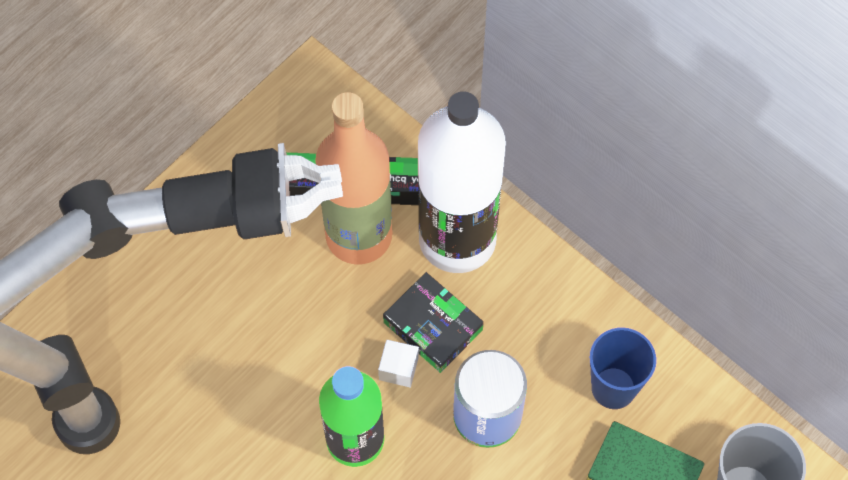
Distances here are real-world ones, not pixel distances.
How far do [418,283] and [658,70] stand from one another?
55.3 cm

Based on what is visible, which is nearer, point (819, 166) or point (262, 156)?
point (262, 156)

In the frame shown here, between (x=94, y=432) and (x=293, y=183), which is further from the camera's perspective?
(x=293, y=183)

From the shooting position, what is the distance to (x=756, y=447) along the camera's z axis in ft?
5.669

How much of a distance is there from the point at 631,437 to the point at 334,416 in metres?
0.325

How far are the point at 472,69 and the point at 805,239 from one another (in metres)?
0.865

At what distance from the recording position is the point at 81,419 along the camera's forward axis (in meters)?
1.719

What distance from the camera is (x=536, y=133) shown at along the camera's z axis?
2.618 m

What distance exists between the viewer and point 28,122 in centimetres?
288.5

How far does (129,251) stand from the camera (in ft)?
6.164

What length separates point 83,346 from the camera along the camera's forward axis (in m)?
1.832

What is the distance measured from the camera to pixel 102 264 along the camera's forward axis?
1872 millimetres

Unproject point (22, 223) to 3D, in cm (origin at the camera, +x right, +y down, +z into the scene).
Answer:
(-67.7, -2.8, 280.6)

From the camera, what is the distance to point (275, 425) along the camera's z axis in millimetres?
1795

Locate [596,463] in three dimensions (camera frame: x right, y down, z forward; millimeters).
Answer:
(180, 234, 1739)

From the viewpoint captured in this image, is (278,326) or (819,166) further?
(819,166)

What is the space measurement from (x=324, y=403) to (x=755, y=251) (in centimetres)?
92.4
